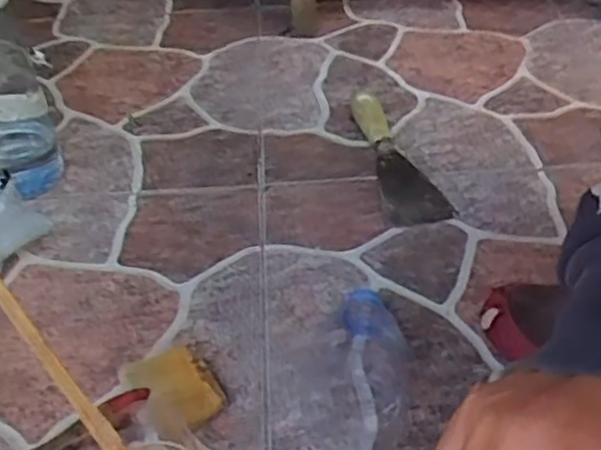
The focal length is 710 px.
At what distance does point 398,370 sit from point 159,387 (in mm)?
174

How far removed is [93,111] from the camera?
0.826 m

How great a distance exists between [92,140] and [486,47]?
0.502 metres

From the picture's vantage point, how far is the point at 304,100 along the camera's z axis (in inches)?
32.31

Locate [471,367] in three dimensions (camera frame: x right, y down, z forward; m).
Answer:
(0.127, 0.106, 0.523)

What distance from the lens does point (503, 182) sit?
694 mm

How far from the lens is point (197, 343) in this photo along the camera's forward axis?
1.799ft

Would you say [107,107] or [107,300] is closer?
[107,300]

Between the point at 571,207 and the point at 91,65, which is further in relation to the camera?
the point at 91,65

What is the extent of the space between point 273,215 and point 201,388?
0.202 metres

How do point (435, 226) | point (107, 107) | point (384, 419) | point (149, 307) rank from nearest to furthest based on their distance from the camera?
1. point (384, 419)
2. point (149, 307)
3. point (435, 226)
4. point (107, 107)

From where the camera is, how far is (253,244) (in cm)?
63.0

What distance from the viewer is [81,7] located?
1.055m

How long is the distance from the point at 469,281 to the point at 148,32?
60.2 centimetres

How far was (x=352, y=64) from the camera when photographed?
88.0 cm

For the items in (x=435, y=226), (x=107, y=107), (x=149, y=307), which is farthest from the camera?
(x=107, y=107)

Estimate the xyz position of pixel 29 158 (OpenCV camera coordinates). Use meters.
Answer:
(-0.269, -0.065, 0.700)

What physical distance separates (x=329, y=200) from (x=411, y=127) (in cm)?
15.5

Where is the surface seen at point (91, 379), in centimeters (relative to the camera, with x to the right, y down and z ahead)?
(-15.9, 11.7, 52.9)

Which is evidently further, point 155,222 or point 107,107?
point 107,107

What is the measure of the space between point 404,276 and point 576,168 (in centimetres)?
23.5

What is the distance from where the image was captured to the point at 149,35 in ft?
3.173

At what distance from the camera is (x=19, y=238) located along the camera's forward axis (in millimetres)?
614
